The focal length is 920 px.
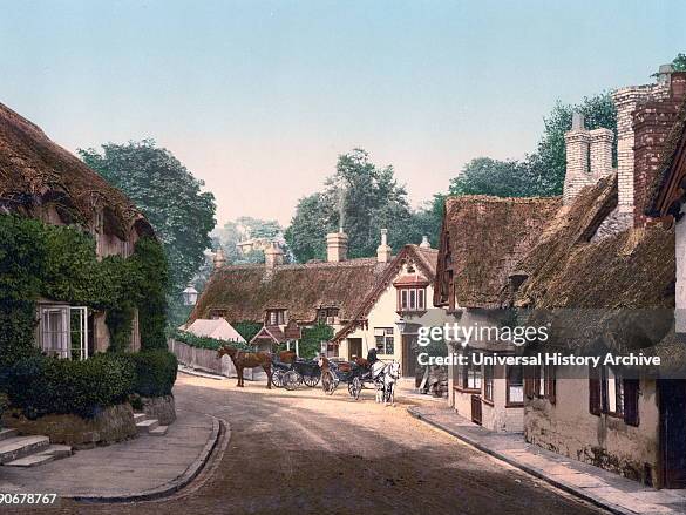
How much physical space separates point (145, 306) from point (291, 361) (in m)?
14.5

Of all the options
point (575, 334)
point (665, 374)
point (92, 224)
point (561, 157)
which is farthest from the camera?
point (561, 157)

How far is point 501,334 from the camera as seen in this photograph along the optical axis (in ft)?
86.9

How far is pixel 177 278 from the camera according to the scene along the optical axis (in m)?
64.9

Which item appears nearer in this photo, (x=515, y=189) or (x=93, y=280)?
(x=93, y=280)

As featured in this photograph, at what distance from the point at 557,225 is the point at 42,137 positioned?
53.3 feet

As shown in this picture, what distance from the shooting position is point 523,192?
62.7m

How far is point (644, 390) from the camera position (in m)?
16.7

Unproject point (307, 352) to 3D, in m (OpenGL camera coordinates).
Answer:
(-2.10, -5.67, -54.68)

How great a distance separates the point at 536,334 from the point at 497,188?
4261 cm

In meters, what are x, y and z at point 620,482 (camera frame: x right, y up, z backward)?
(5.15, -4.17, -17.01)

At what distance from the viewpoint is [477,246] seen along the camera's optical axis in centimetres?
3287

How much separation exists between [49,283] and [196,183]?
42.9 metres

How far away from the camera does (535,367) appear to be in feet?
75.8

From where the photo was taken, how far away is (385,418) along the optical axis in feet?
96.0

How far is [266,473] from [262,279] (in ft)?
139

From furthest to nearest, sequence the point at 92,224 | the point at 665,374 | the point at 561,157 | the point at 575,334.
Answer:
the point at 561,157 → the point at 92,224 → the point at 575,334 → the point at 665,374

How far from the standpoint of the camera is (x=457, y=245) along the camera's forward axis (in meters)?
33.1

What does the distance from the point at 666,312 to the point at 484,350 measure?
37.4 ft

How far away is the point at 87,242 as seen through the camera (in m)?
22.6

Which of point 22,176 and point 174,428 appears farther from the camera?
point 174,428

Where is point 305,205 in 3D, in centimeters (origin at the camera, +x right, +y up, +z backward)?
(-325, 447, -7930)

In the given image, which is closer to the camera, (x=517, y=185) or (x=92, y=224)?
(x=92, y=224)
